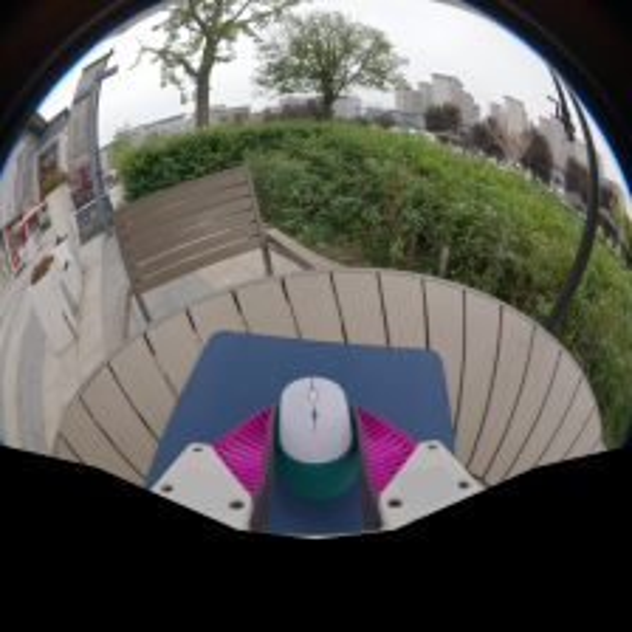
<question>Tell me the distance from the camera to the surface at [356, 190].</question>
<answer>1713 mm</answer>
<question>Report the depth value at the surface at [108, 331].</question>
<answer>1270 mm</answer>
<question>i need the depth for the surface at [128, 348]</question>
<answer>253 mm</answer>
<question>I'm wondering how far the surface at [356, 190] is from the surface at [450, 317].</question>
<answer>1721 mm</answer>
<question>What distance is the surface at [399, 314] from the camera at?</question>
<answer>297 mm</answer>
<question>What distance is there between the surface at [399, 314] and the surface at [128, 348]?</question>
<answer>357 mm</answer>
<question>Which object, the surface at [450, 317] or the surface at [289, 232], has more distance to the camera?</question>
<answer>the surface at [289, 232]</answer>
